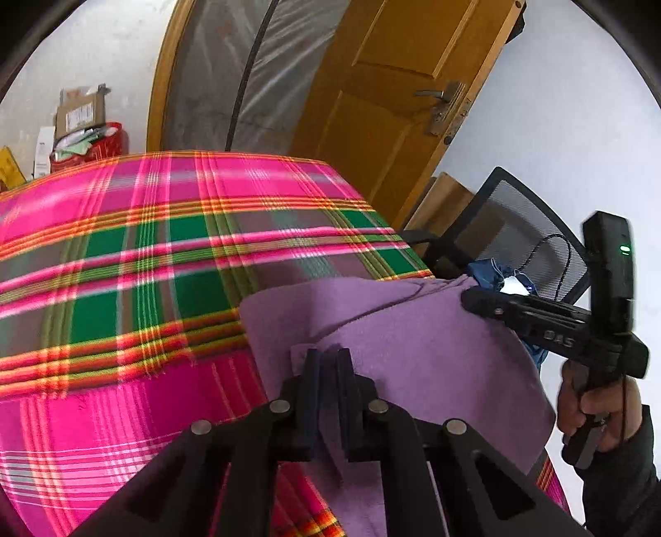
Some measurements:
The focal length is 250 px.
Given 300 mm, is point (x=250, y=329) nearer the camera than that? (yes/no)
Yes
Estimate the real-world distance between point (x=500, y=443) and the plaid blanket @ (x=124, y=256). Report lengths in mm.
304 mm
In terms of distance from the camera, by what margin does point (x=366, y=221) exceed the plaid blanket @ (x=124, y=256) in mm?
159 mm
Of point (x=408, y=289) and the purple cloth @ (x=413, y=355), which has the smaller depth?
The purple cloth @ (x=413, y=355)
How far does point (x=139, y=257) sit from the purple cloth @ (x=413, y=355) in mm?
206 mm
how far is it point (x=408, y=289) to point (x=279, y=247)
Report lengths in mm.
113 mm
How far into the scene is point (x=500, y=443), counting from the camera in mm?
118 mm
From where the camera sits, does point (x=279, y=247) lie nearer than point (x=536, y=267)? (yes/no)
Yes
